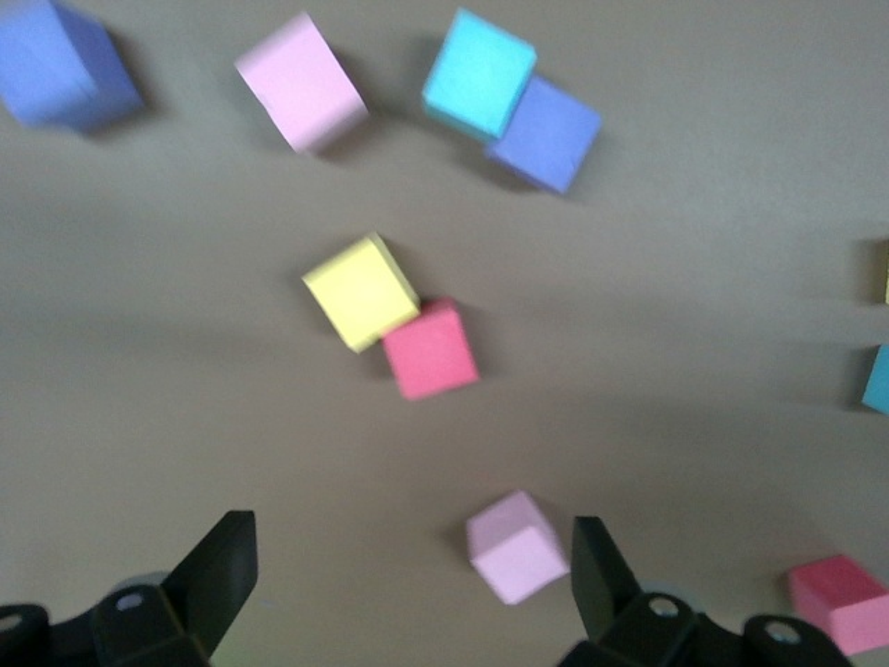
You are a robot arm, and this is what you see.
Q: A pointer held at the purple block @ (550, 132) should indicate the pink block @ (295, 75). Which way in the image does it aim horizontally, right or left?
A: left
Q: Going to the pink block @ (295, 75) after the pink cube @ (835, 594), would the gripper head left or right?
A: left
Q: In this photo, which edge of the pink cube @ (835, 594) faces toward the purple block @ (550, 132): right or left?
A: left
